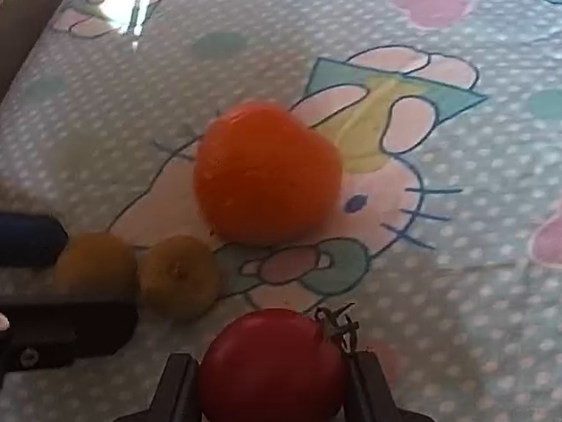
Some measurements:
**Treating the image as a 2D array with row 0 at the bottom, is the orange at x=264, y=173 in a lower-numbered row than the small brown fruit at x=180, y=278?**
no

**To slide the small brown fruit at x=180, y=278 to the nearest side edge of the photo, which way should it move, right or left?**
left

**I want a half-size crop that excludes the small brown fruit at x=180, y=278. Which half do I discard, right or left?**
left

